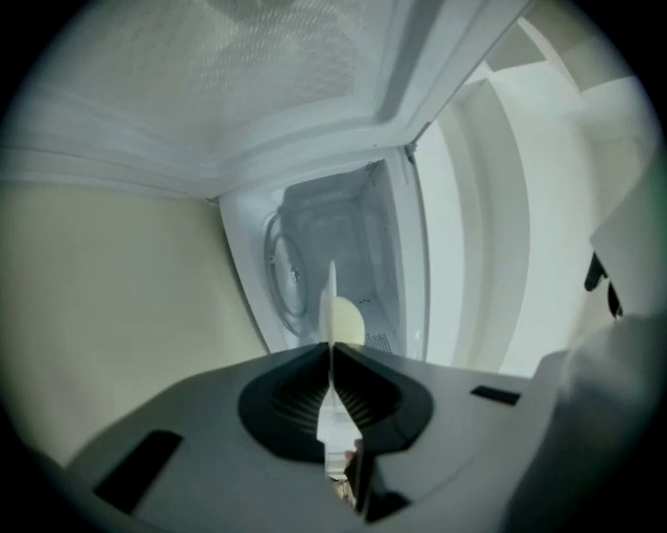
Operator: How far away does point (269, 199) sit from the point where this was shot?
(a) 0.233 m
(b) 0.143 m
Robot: a
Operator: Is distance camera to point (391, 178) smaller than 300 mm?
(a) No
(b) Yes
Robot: b
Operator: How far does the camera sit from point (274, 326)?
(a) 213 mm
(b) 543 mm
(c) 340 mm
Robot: a
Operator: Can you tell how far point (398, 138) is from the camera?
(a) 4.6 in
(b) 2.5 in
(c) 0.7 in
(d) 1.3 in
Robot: a
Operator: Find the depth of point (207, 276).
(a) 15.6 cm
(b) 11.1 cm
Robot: a
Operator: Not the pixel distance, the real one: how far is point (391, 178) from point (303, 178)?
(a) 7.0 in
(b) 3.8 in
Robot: b
